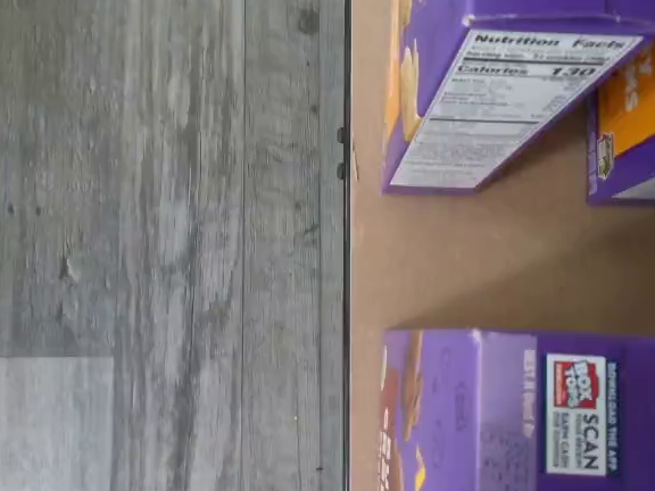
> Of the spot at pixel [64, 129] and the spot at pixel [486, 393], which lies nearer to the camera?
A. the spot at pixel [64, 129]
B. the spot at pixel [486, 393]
B. the spot at pixel [486, 393]
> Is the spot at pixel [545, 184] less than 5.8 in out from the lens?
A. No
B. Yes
A. No
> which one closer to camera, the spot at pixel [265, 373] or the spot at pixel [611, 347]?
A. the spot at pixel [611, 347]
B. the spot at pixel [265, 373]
A. the spot at pixel [611, 347]
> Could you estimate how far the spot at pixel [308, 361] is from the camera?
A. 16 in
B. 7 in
A. 16 in
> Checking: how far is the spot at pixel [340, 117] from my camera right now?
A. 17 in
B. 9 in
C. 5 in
A. 17 in
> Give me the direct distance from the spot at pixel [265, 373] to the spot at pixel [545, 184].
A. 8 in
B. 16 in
A. 8 in
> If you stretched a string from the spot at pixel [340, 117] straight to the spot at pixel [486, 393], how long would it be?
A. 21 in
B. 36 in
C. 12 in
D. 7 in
C. 12 in
